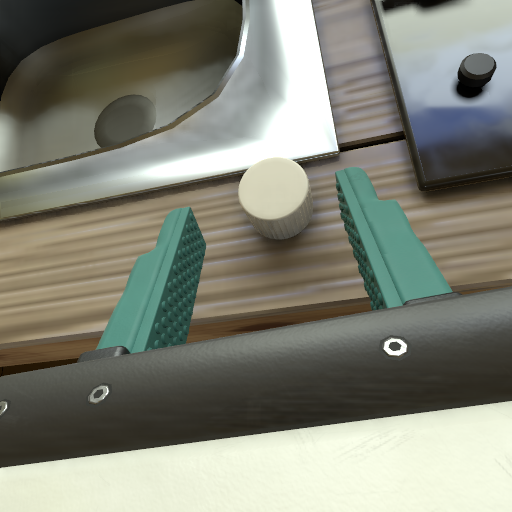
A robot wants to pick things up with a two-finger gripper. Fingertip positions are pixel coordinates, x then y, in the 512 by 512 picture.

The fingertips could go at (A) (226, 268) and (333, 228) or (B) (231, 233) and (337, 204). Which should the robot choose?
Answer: B

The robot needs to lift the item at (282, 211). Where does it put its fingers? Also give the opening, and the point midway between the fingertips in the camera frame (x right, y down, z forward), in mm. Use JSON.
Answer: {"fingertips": [[228, 225], [331, 183]], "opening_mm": 57, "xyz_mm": [12, -26, 193]}

